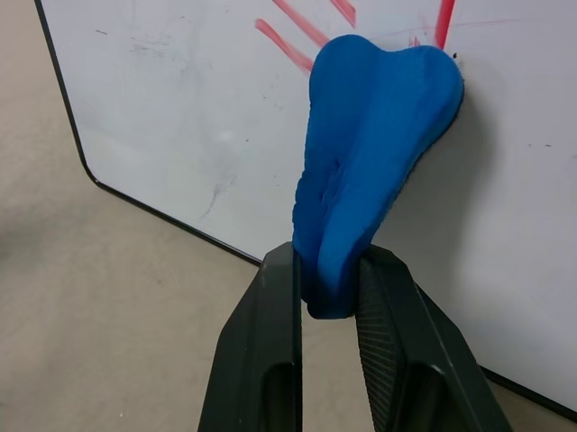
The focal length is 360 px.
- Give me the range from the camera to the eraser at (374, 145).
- About 8.5 cm.
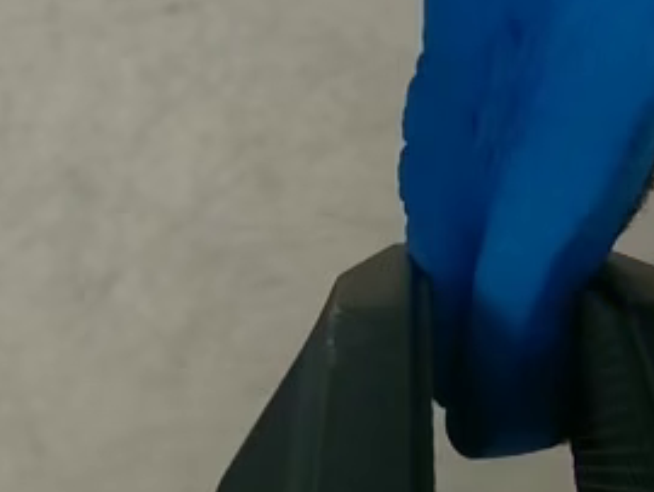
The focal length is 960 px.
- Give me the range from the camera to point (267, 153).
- About 16.6 cm.
